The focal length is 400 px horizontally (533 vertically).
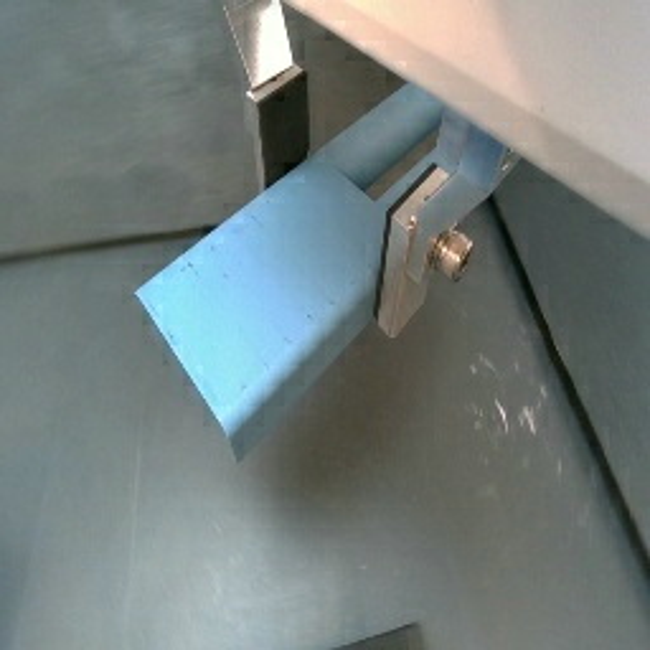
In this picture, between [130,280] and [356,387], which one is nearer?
[356,387]

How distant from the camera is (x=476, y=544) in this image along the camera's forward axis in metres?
0.20

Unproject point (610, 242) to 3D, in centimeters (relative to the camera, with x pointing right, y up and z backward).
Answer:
(17.2, 3.6, -23.0)

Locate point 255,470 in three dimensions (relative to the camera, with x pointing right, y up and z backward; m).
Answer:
(-0.034, -0.060, -0.218)

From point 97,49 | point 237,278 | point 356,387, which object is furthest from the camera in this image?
point 97,49

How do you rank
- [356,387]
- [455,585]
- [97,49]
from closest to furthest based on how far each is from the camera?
1. [455,585]
2. [356,387]
3. [97,49]

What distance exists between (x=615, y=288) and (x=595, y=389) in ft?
0.15

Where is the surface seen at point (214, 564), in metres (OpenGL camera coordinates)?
(-0.052, -0.090, -0.197)

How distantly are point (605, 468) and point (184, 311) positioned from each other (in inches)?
8.96

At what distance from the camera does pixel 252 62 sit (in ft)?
0.43

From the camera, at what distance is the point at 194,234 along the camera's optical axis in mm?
290

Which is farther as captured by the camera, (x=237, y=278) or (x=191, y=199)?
(x=191, y=199)

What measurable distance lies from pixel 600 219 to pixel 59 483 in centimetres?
33.3

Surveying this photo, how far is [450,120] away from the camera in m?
0.12

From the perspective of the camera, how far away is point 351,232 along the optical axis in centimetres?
13.8

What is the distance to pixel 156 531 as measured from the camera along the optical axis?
20.4 cm

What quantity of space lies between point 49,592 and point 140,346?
4.28 inches

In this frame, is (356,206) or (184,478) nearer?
(356,206)

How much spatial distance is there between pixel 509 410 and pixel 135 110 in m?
0.28

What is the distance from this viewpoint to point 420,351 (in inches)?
9.78

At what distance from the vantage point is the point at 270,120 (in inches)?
5.58

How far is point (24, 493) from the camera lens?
0.701 feet

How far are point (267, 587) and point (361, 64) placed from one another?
25.2 cm
